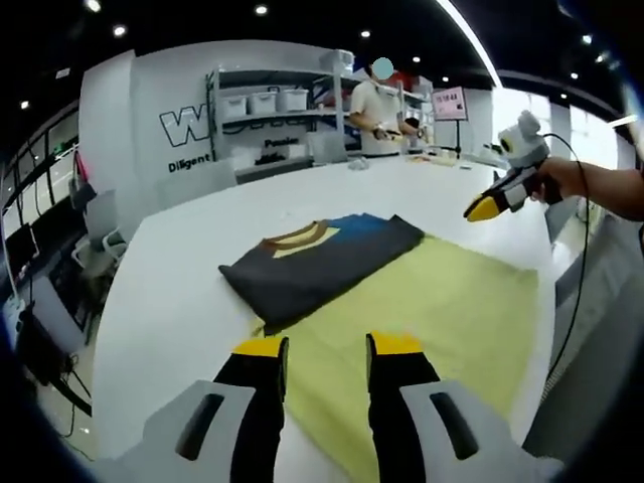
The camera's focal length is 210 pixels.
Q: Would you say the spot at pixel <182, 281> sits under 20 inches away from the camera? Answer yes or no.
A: Yes
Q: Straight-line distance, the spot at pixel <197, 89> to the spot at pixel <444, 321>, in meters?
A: Straight line: 2.923 meters.
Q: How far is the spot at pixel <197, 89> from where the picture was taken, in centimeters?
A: About 169.4 centimeters.
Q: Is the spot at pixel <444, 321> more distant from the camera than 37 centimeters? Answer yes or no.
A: No
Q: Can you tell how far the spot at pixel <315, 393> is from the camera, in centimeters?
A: 14.4 centimeters from the camera.
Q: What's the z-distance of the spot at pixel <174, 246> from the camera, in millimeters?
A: Somewhere near 423 millimeters.
